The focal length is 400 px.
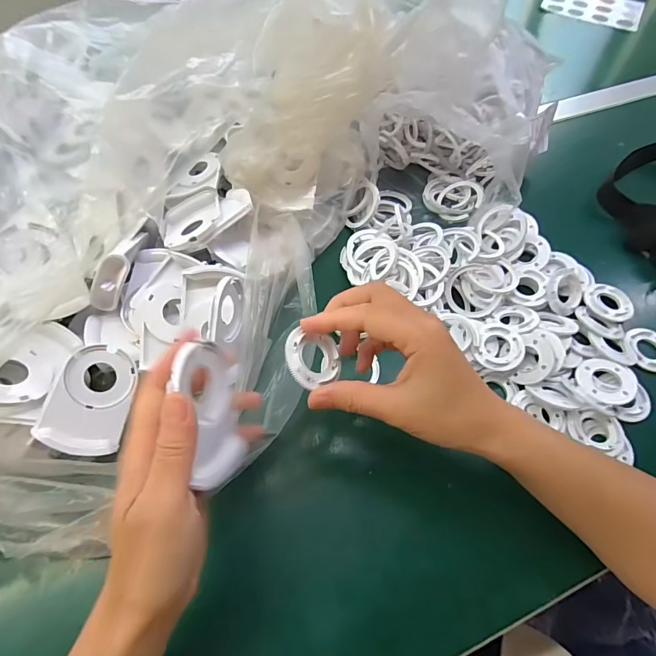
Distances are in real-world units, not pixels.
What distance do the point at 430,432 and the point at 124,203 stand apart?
1.110 ft

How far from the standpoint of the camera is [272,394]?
328 millimetres

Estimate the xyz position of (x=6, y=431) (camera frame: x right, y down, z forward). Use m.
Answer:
(-0.245, 0.079, 0.305)

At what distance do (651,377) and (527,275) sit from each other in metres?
0.14

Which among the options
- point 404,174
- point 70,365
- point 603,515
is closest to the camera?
point 603,515

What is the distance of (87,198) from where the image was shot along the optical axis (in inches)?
12.63

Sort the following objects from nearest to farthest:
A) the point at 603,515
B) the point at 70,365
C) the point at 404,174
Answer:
the point at 603,515 < the point at 70,365 < the point at 404,174

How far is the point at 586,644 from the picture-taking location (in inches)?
32.20

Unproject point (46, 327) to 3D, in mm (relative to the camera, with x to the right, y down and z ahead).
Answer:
(-230, 0, 328)

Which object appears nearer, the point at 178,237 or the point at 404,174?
the point at 178,237

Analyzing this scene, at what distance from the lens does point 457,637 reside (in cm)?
26.3

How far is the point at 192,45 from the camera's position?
0.34m

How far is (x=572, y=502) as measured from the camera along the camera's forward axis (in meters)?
0.26

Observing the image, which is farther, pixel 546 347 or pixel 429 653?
pixel 546 347

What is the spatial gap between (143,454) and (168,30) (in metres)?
0.34

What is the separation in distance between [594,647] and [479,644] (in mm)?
822

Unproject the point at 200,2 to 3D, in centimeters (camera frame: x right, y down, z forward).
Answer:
(-10.2, -26.0, 32.0)

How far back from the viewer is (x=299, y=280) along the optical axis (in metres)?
0.36

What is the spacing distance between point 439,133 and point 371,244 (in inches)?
7.00

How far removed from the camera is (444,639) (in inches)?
10.33

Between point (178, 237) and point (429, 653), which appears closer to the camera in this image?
point (429, 653)

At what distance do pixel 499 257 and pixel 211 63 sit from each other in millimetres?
316

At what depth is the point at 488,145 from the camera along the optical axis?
386 millimetres
